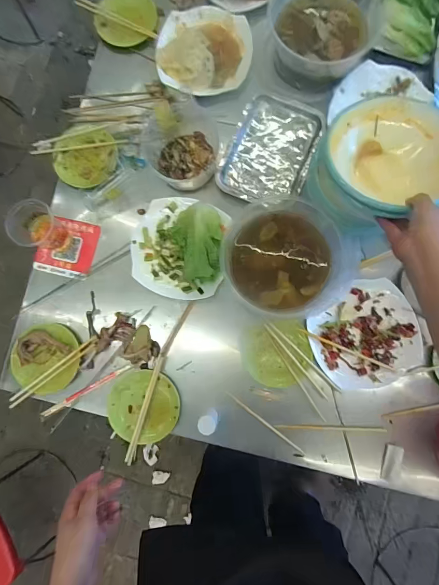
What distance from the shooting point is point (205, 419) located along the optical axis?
0.63 metres

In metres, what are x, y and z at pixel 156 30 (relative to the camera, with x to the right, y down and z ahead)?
(-0.142, -0.591, 0.768)

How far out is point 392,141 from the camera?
0.58 m

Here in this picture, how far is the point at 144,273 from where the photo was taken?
71.0cm

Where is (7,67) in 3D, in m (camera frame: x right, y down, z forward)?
(-0.799, -0.848, 1.285)

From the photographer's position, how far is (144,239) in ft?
2.36

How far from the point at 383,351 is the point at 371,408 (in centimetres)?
11.7

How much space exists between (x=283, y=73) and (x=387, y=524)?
1.37 m

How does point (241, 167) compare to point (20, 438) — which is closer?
point (241, 167)

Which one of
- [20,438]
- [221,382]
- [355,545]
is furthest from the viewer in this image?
[20,438]

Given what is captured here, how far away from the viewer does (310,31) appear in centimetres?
69.9

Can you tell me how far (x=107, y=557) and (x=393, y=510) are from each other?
0.98 m

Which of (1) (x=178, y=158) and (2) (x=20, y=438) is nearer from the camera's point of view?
(1) (x=178, y=158)

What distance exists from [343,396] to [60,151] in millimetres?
797

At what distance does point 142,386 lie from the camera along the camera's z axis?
0.70m

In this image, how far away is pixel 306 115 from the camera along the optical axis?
0.76 m

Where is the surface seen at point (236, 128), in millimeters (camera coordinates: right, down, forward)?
(38, -363, 746)

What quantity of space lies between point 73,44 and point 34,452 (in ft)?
5.22

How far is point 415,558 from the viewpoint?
1.05 meters

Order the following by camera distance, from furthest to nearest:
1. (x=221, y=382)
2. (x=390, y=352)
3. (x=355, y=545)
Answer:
1. (x=355, y=545)
2. (x=221, y=382)
3. (x=390, y=352)

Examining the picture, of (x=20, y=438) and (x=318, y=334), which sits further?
(x=20, y=438)

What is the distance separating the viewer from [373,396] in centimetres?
67.1

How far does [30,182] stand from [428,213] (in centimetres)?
136.8
